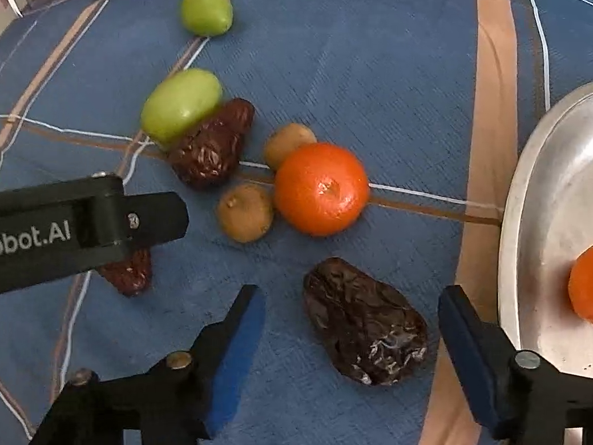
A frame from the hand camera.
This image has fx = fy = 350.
In normalised coordinates running from -1 at the right edge to +1 at the left edge, is the green fruit at column 180, row 102's horizontal coordinate negative or positive?
Positive
Measuring distance in pixels from the image's bottom edge, which of the green fruit at column 180, row 102 or the tangerine at column 321, row 188 is farther?
The green fruit
Sweeping your eyes across from the right edge, would the green fruit at column 180, row 102 be seen after or before the midpoint?
After
Which image half, left or right, should the arm drop a lid in so it is on the other side from the part of the steel plate at column 540, row 175?
Left
To tow the steel plate at column 540, row 175 further from the centre of the photo, which side of it should the rope be tied to, right or left?
Right
